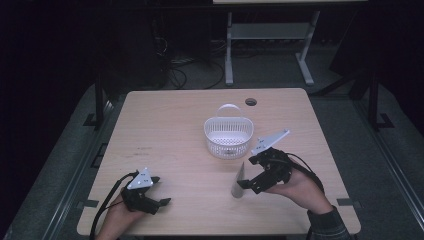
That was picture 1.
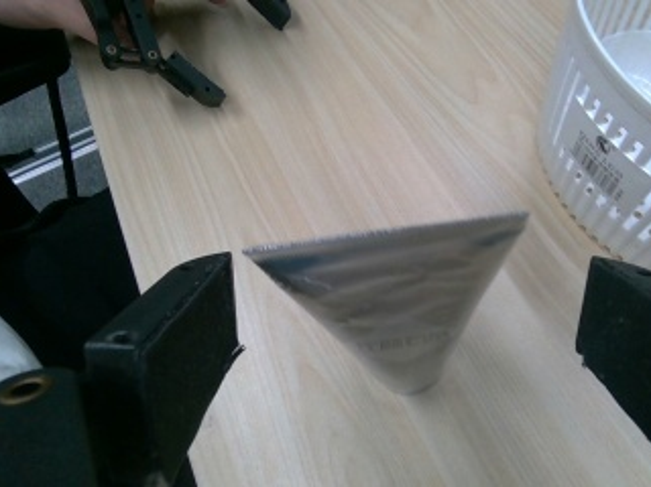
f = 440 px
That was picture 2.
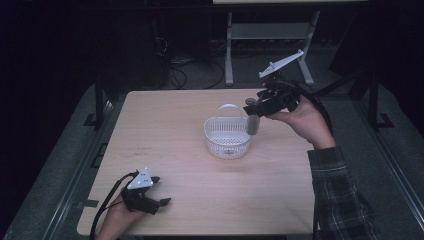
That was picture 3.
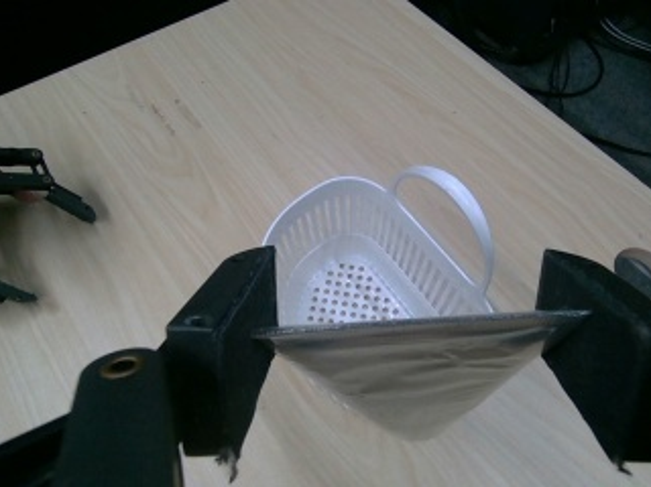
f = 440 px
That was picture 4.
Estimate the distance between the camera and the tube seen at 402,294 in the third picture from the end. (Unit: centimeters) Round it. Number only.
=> 11
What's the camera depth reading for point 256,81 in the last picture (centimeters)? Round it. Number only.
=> 50
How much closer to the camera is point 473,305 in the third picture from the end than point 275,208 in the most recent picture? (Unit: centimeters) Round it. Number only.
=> 29
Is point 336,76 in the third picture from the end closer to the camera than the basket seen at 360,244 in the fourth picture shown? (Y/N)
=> Y.
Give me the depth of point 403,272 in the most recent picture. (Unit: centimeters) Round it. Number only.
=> 35
